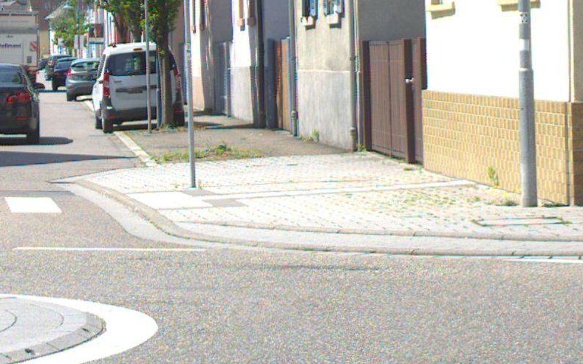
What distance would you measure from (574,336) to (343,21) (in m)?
27.4

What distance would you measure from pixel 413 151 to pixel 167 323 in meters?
21.2

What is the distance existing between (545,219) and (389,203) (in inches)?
133

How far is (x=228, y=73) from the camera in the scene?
6357cm

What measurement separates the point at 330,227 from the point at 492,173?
6166 millimetres

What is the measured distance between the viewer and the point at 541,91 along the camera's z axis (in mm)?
24610

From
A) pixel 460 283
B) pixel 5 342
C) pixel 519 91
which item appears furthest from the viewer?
pixel 519 91

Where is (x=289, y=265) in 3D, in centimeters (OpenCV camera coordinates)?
(-2, 58, 1788)

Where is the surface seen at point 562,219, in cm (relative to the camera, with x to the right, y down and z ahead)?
(221, 30, 2095)

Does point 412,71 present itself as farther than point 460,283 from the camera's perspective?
Yes

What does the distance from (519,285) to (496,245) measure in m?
4.02

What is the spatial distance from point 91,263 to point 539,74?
7.93 metres

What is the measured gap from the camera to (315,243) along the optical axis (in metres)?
20.1

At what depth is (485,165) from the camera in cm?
2772

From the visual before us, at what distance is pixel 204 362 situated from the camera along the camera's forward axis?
1178 centimetres

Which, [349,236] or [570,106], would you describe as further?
[570,106]

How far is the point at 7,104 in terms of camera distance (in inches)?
1761

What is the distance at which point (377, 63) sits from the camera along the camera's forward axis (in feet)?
118

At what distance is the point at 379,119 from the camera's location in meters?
36.0

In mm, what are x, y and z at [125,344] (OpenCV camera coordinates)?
(-805, 784, 12312)

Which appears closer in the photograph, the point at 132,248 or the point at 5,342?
the point at 5,342

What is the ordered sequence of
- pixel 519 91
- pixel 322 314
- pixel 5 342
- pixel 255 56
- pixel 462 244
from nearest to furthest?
pixel 5 342, pixel 322 314, pixel 462 244, pixel 519 91, pixel 255 56

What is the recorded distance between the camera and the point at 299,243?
20129 millimetres
